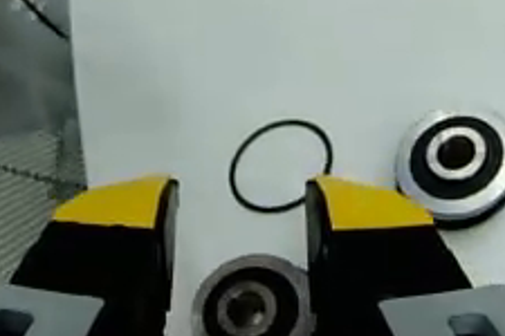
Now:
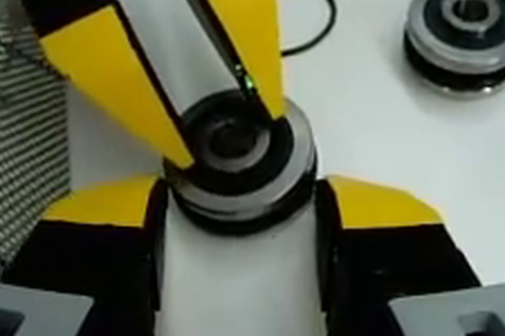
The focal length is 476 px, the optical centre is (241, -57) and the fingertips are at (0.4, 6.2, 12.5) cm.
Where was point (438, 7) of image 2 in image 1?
[424, 157]
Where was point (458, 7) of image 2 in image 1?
[443, 152]
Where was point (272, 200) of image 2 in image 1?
out of view
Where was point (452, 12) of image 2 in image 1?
[437, 160]
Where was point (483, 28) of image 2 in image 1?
[472, 171]
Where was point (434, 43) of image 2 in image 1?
[425, 198]
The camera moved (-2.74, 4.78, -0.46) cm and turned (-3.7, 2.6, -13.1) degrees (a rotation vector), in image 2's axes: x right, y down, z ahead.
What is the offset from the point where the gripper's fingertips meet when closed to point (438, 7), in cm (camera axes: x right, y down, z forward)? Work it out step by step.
In image 1: (424, 157)
Lens distortion: too large to triangulate
Depth by eye ≈ 14.6 cm
Right of the camera ≈ 6.5 cm
Down from the camera ≈ 2.1 cm
From the fingertips = (right, down, depth) - fingertips = (6.5, 2.1, 14.6) - (0.4, 6.2, 12.5) = (6.1, -4.1, 2.1) cm
Between the fingers? no
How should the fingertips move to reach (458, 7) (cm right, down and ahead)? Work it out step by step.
In image 1: (443, 152)
Lens distortion: too large to triangulate
Depth by eye ≈ 14.4 cm
Right of the camera ≈ 7.2 cm
Down from the camera ≈ 2.1 cm
From the fingertips = (right, down, depth) - fingertips = (7.2, 2.1, 14.4) - (0.4, 6.2, 12.5) = (6.8, -4.1, 1.9) cm
Between the fingers? no
